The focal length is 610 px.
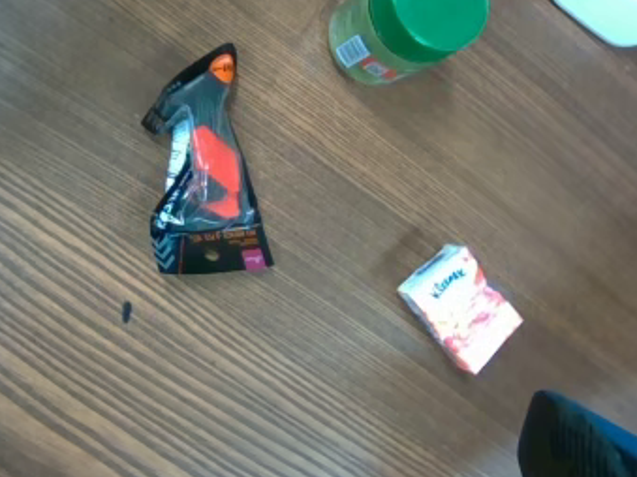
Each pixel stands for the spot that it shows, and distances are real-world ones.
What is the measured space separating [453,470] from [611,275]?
20.2 centimetres

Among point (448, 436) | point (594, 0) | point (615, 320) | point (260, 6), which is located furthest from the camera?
point (615, 320)

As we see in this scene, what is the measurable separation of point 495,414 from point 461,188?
0.17m

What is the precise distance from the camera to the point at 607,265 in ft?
1.72

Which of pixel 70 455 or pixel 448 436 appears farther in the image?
pixel 448 436

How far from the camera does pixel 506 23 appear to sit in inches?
19.22

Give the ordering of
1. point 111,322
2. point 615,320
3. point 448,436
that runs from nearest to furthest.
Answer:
point 111,322 < point 448,436 < point 615,320

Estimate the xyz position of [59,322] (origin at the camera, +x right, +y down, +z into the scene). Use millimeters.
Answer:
(-155, 50, 346)

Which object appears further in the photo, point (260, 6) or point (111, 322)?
point (260, 6)

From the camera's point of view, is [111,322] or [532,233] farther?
[532,233]

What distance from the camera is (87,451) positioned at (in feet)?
1.16

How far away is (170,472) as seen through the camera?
0.37 metres

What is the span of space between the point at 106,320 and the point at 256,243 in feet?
0.34

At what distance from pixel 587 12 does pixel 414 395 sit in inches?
12.69

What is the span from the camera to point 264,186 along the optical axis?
15.83 inches

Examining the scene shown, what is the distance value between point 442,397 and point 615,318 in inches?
6.58

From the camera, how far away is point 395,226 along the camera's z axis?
443mm

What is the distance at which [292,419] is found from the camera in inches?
16.06

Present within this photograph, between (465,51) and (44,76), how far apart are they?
0.30 m

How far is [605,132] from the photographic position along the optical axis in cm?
52.6

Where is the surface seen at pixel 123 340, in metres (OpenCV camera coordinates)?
(-0.120, 0.063, 0.362)

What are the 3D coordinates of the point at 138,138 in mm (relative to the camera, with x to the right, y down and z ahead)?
(-113, -63, 367)

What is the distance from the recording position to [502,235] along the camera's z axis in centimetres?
48.1
